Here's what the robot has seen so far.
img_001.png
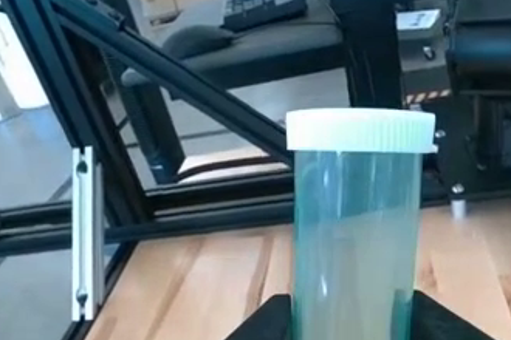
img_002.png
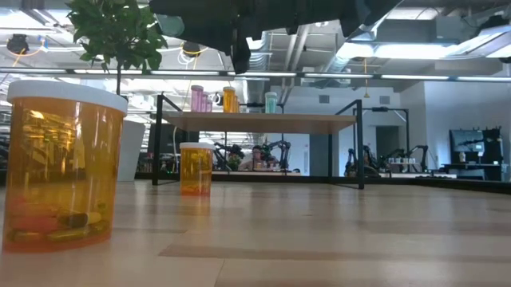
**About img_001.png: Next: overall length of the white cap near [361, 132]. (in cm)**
around 2.5 centimeters

